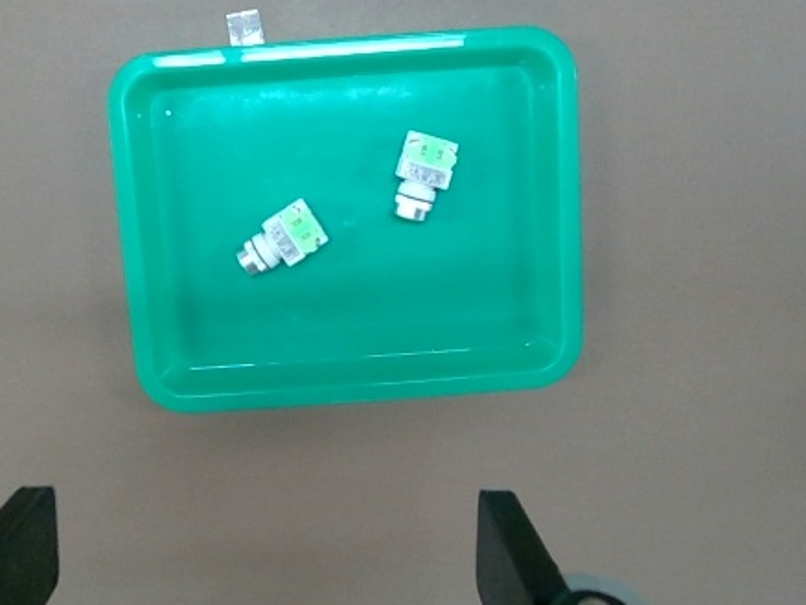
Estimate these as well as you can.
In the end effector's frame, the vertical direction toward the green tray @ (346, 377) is down.
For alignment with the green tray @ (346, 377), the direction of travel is right.
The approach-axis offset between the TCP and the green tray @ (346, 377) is 372 millimetres.
